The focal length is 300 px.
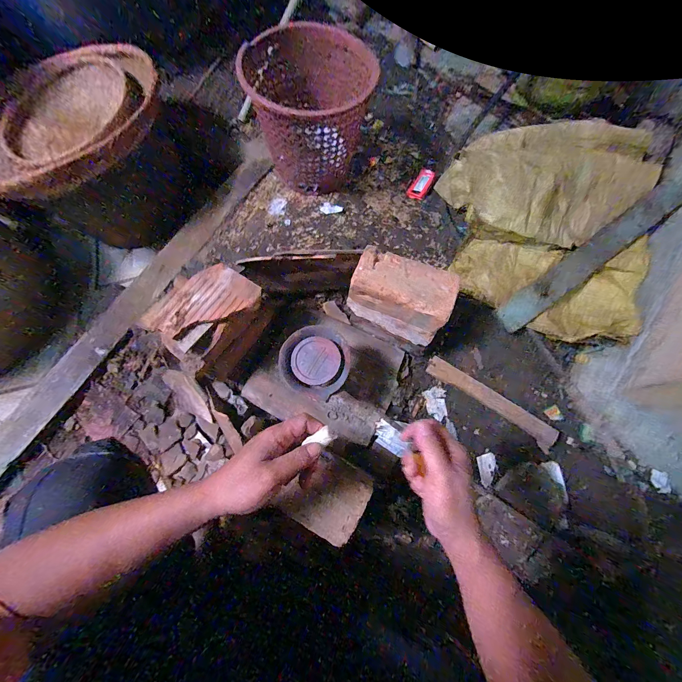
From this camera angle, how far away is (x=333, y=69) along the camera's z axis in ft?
2.383

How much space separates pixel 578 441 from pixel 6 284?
4.922 ft

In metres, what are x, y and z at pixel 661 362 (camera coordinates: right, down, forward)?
(0.628, 0.041, 0.582)

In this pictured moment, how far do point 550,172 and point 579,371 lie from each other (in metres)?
0.483

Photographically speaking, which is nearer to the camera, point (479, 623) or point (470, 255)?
point (479, 623)

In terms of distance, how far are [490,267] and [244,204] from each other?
0.685 m

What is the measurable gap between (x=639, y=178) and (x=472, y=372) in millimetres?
692

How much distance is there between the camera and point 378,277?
1.839 ft

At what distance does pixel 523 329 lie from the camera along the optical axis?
711mm

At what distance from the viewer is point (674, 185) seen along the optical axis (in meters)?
0.797

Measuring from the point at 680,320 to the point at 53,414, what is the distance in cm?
137.6

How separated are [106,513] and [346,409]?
0.451 meters

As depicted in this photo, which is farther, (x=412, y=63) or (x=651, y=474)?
(x=412, y=63)

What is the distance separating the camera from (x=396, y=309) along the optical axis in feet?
1.899

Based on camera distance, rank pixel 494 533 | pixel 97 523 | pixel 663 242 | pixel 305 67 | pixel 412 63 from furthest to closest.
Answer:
pixel 412 63
pixel 663 242
pixel 305 67
pixel 494 533
pixel 97 523

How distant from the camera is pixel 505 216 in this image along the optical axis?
0.699m

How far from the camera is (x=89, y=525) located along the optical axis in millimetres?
279

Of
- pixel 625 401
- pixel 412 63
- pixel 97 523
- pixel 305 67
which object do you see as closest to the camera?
pixel 97 523

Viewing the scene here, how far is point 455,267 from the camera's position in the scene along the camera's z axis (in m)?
0.734

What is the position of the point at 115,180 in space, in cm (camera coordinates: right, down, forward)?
(-59.3, -42.2, 78.1)

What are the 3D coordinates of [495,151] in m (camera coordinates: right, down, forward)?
(0.384, -0.470, 0.736)

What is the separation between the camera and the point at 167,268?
77.4cm

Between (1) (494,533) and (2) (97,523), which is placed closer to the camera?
(2) (97,523)
